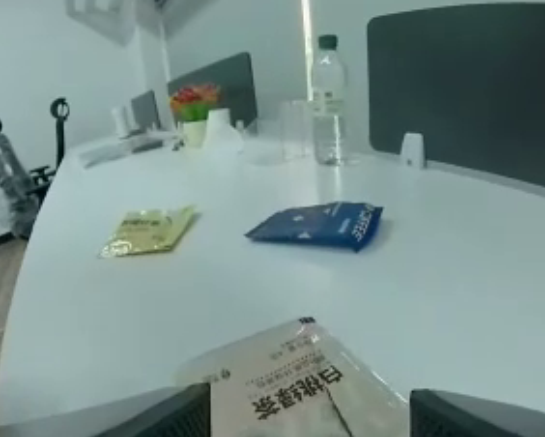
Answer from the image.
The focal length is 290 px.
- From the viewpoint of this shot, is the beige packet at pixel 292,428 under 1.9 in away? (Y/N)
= N.
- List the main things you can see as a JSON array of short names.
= ["white table", "pale packet with Chinese characters", "blue packet", "yellow packet", "clear bottle with dark cap", "potted red and orange flowers", "dark divider panels", "gripper jaws"]
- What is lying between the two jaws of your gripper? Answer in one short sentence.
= A pale packet printed with Chinese characters is lying between your jaws.
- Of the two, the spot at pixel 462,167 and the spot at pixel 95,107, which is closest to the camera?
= spot at pixel 462,167
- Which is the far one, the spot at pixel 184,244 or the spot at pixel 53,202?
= spot at pixel 53,202
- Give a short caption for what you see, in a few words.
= Three packets on a white table
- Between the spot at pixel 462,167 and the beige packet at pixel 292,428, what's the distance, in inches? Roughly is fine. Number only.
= 17
